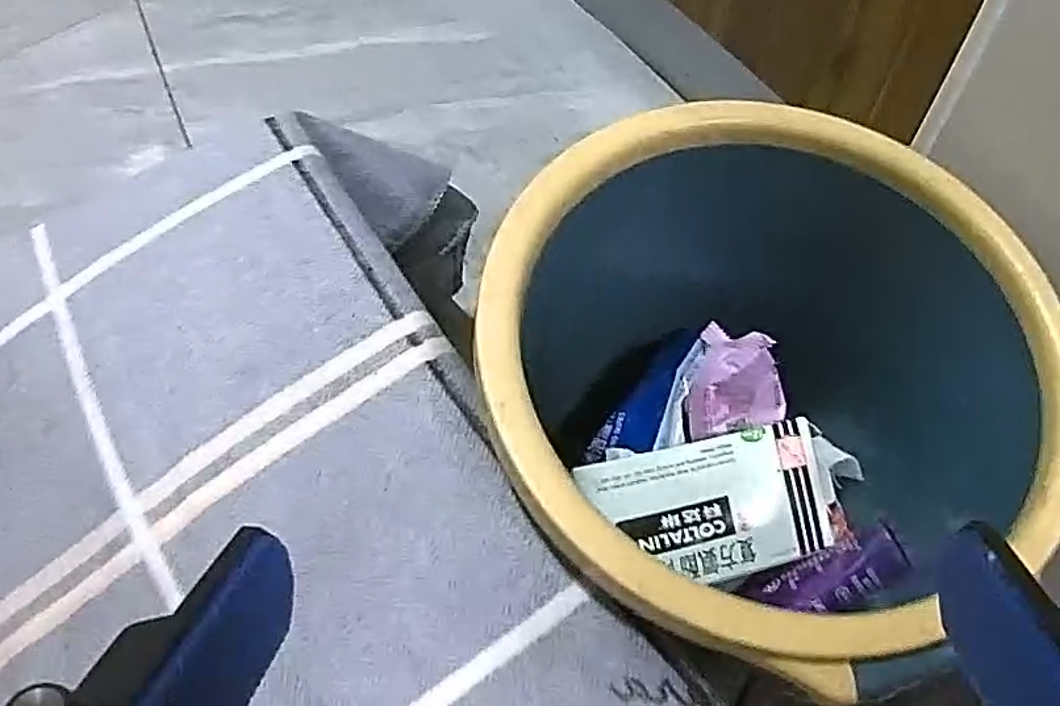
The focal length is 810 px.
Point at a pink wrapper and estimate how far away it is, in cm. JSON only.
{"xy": [731, 389], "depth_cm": 40.9}
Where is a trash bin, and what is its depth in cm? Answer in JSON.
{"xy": [929, 349], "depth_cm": 40.6}
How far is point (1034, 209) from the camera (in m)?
0.364
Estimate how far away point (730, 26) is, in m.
0.654
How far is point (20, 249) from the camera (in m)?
0.315
